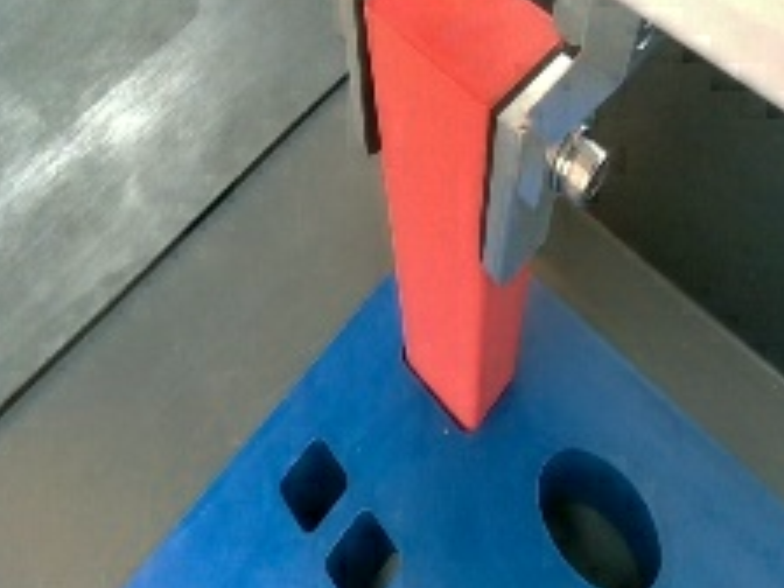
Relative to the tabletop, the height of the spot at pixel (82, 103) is 6.2 cm.
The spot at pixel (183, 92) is 4.1 cm above the tabletop.
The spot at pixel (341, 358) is 5.1 cm above the tabletop.
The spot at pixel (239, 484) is 4.9 cm above the tabletop.
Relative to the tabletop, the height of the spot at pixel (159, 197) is 1.9 cm.
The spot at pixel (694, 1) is 20.3 cm above the tabletop.
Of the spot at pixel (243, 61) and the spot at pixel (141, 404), the spot at pixel (243, 61) is higher.
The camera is 25.2 cm above the tabletop.
